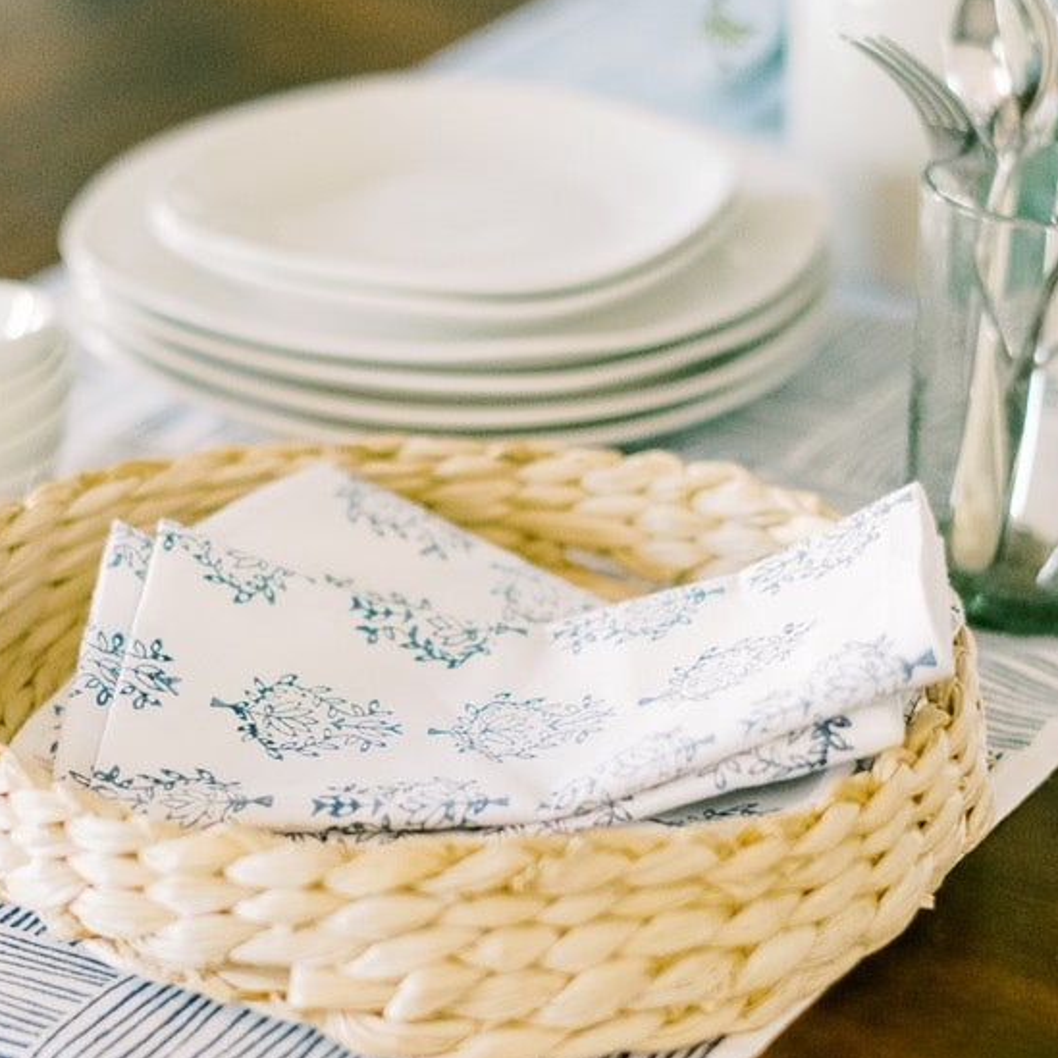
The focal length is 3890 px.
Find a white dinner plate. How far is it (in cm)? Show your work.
Pixel: (446, 374)
Opposite edges: (68, 322), (816, 301)
Size in pixels = √((816 - 68)² + (322 - 301)²) = 748 px
Actual size ≈ 25.3 cm
Distance = focal length × actual size / size in pixels = 3890 × 25.3 / 748 = 131.6 cm
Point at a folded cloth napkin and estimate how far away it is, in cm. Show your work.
Pixel: (476, 669)
Opposite edges: (24, 735), (943, 661)
Size in pixels = √((943 - 24)² + (735 - 661)²) = 922 px
Actual size ≈ 25.8 cm
Distance = focal length × actual size / size in pixels = 3890 × 25.8 / 922 = 108.9 cm
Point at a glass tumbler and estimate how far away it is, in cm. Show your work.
Pixel: (1043, 397)
Opposite edges: (1043, 155), (1049, 629)
Size in pixels = √((1049 - 1043)² + (629 - 155)²) = 474 px
Actual size ≈ 14.6 cm
Distance = focal length × actual size / size in pixels = 3890 × 14.6 / 474 = 119.8 cm
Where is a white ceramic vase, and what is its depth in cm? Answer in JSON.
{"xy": [837, 81], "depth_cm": 145.5}
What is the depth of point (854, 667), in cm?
102.6
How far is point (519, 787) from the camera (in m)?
1.064
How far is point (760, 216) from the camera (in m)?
1.407
